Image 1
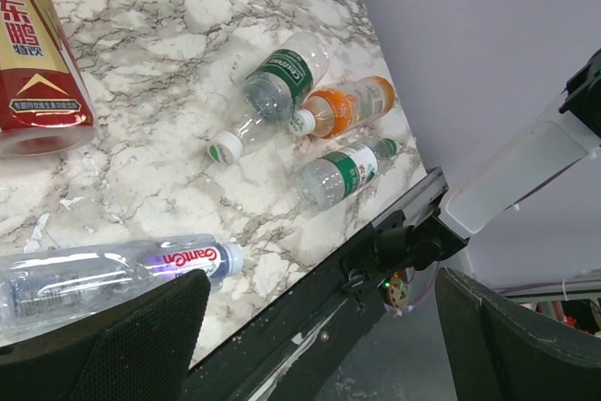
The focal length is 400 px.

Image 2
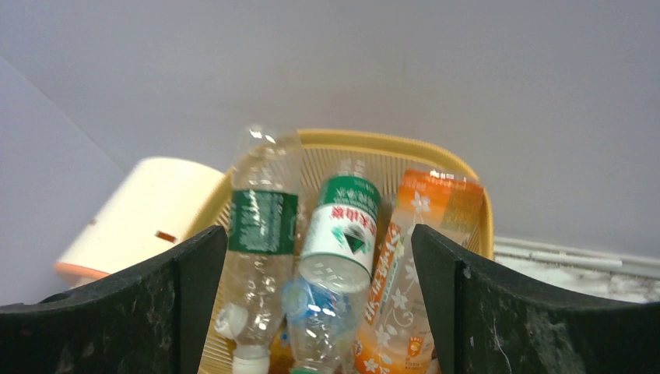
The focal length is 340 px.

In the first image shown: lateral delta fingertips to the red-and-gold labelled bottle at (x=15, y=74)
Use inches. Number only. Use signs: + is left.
+7.6
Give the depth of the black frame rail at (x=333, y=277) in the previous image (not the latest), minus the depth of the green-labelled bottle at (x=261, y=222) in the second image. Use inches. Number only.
10.0
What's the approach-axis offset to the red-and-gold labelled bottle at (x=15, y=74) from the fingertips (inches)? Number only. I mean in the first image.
5.9
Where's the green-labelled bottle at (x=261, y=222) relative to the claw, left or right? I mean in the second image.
left
